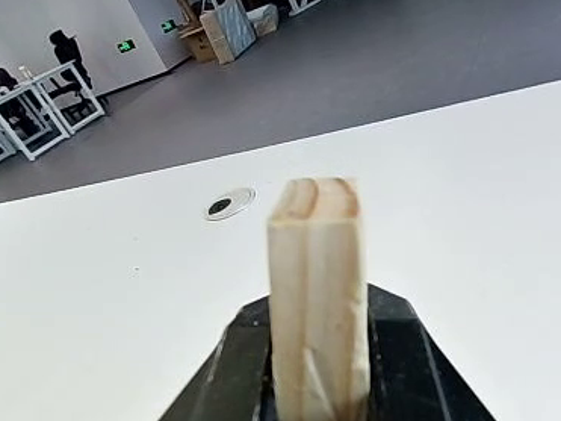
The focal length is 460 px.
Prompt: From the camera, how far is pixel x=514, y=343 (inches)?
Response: 9.0 inches.

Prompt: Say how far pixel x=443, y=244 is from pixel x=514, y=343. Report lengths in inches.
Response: 3.9 inches.

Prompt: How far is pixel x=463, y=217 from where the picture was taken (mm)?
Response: 332 millimeters.

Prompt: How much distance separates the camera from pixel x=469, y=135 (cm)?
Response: 41.9 centimeters.

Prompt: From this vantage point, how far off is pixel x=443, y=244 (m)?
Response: 0.316 meters.

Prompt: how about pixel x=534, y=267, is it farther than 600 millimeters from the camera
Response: No.

